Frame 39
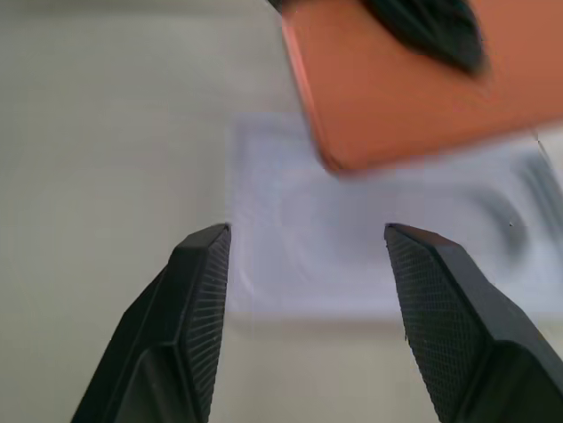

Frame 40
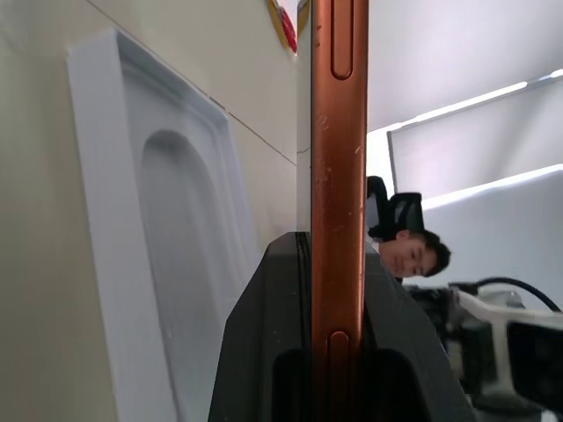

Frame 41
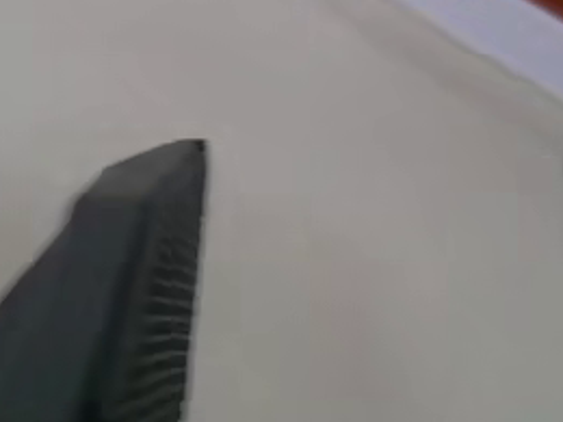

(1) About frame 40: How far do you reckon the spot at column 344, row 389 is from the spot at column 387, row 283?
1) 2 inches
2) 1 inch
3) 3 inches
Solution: 2) 1 inch
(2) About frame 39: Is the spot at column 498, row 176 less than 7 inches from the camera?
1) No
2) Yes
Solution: 1) No
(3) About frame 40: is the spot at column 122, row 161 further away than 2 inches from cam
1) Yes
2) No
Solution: 1) Yes
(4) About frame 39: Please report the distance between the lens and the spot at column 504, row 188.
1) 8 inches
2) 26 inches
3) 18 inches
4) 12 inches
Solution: 1) 8 inches
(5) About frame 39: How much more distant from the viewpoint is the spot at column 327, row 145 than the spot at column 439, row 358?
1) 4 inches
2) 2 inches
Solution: 2) 2 inches
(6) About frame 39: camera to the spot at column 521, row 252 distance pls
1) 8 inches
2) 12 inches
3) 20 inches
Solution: 1) 8 inches
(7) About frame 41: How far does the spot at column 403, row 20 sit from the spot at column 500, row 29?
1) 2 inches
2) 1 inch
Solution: 2) 1 inch
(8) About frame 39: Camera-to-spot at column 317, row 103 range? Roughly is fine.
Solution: 5 inches
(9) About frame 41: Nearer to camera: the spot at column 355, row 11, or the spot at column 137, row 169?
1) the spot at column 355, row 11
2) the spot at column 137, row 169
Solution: 2) the spot at column 137, row 169
